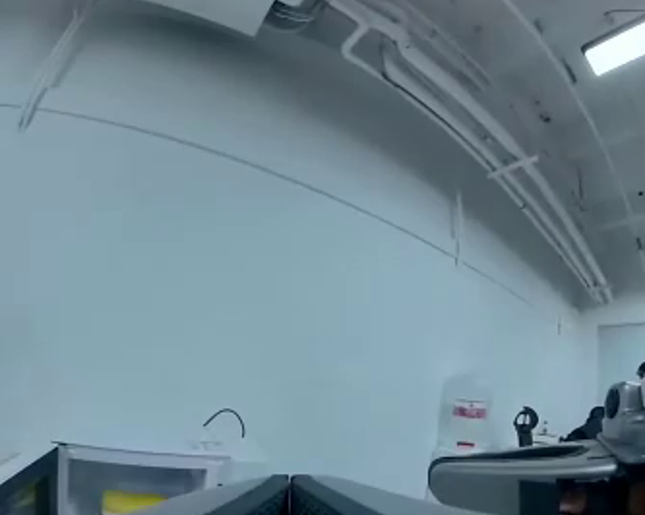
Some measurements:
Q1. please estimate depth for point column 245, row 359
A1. 104 centimetres.

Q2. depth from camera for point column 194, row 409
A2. 87 centimetres.

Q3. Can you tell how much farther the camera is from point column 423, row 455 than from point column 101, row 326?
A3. 64 centimetres.

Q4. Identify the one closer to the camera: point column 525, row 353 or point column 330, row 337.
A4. Point column 330, row 337.

